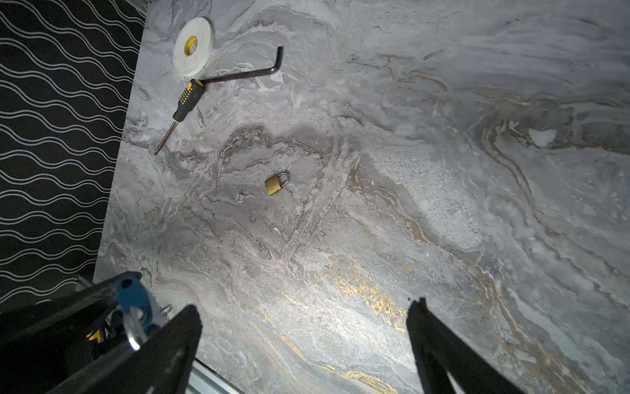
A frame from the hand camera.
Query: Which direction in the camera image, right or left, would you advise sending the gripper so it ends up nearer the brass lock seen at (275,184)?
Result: left
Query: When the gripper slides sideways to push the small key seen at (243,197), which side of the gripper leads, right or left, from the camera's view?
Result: left
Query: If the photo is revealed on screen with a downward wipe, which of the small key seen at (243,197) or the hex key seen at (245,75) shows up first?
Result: the hex key
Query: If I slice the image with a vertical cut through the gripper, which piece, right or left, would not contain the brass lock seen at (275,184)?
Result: right
